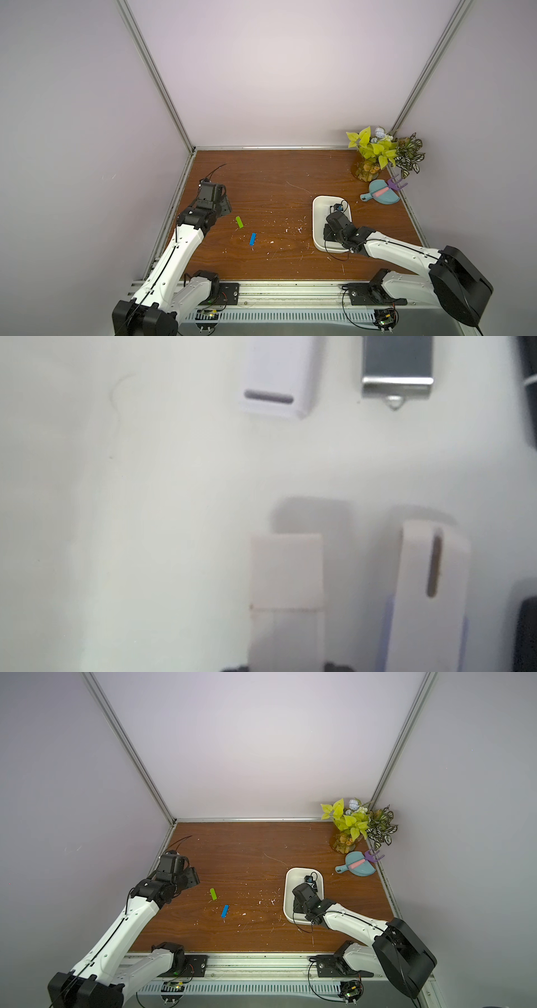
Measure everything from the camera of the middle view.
Range to pixel 362,368? -> roughly 104 millimetres
I need to know which of the box floor @ 182,481 and the pale usb flash drive @ 290,599 is farther from the camera. -> the box floor
Pixel 159,583 is how far from the camera? -> roughly 122 millimetres
Which object, pixel 286,586 or pixel 67,596, has more distance to the camera? -> pixel 67,596
What's the distance from my viewpoint to pixel 439,569? -> roughly 107 millimetres
how far away is pixel 24,551 from the camera in this shot -> roughly 114 millimetres
How far into the scene is pixel 216,648, counting from the camera? -> roughly 119 millimetres
Please compute the straight-line distance between pixel 67,596 and the pale usb flash drive @ 290,599. -> roughly 71 millimetres
